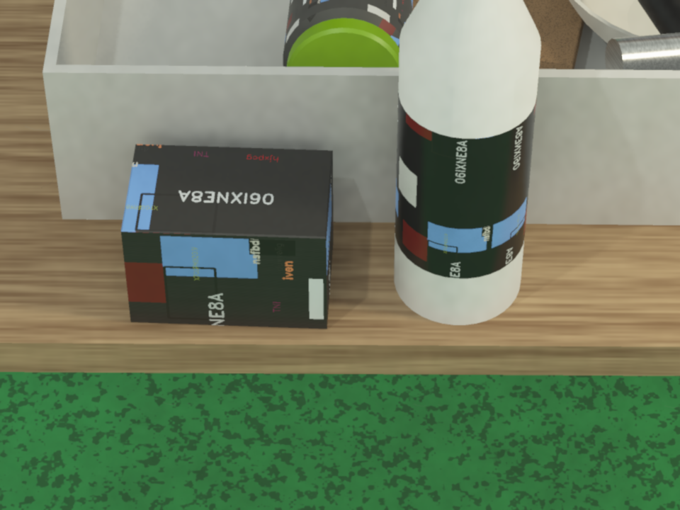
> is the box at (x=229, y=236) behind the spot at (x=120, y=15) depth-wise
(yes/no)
no
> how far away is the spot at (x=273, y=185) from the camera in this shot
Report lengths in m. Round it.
roughly 1.2 metres
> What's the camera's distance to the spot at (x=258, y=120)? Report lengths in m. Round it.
roughly 1.3 metres
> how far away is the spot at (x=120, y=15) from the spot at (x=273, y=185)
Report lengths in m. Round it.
roughly 0.3 metres
